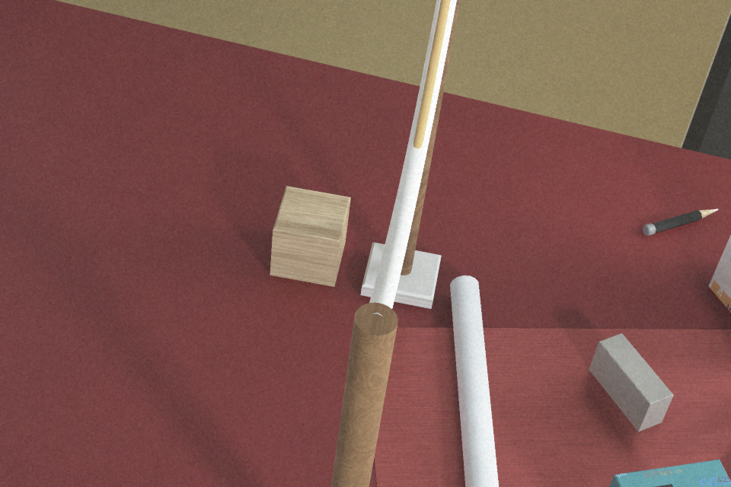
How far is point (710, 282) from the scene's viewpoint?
1.086 metres

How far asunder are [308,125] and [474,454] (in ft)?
1.390

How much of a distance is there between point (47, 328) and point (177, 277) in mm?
118

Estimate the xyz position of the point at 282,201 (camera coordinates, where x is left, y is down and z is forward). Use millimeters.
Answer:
(70, -36, 1033)

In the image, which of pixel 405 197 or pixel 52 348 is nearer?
pixel 405 197

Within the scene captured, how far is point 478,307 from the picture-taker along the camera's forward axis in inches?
39.92

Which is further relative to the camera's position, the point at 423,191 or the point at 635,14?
the point at 635,14

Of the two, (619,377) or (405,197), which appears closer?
(405,197)

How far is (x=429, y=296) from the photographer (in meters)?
1.027

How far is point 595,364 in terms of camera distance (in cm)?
99.4

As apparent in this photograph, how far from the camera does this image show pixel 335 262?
102.4cm

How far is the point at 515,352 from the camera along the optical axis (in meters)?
1.012

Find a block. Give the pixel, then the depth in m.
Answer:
(630, 382), 0.955 m

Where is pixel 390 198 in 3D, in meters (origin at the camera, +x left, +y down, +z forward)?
(-0.023, -0.042, 1.133)

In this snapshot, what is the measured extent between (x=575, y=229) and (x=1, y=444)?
0.543 meters

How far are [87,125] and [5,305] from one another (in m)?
0.238

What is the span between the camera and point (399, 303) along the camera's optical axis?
103.9cm

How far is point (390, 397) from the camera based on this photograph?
96.5 cm
